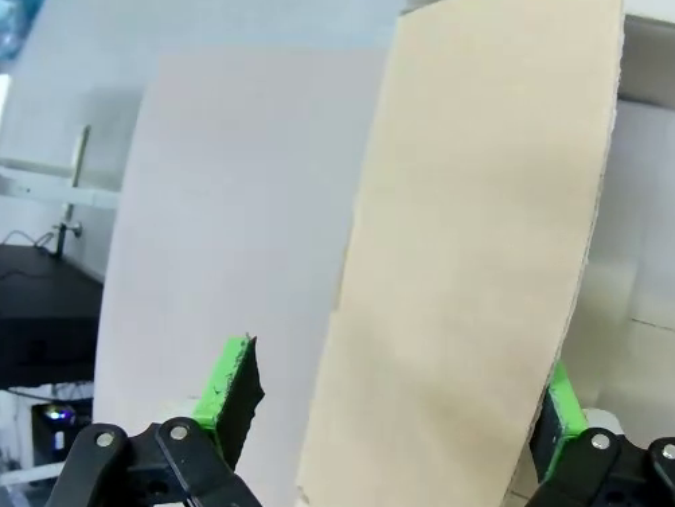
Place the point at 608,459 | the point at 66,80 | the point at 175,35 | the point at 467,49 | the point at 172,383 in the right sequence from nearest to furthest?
the point at 608,459, the point at 467,49, the point at 172,383, the point at 175,35, the point at 66,80

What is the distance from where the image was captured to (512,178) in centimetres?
13.4

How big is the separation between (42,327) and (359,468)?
4.723ft

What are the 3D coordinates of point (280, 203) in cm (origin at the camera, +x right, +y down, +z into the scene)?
(-4.6, -3.9, 38.5)

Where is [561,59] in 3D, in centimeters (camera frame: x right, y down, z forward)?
(6.4, -5.5, 12.1)

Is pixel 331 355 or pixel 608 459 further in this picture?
pixel 331 355

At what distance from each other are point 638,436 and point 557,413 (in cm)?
18.8

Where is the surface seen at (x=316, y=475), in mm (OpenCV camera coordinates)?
(-11, 110, 225)

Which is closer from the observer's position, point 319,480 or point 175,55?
point 319,480

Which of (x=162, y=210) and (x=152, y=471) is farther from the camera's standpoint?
(x=162, y=210)

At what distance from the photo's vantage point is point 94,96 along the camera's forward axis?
6.853 feet

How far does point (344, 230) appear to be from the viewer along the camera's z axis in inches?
13.83

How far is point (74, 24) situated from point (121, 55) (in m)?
0.754

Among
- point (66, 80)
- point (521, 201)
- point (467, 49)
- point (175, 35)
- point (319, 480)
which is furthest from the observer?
point (66, 80)

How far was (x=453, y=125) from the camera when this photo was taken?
170 mm

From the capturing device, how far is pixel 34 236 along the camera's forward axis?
233.6 cm

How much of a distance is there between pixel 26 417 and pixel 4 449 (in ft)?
0.549

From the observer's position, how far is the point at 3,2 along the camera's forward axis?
2484 mm

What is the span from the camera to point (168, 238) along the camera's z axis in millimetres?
460

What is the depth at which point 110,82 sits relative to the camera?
2.019m

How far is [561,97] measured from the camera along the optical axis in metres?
0.121

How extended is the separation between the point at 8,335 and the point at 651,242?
4.955 feet

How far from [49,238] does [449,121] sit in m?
2.544
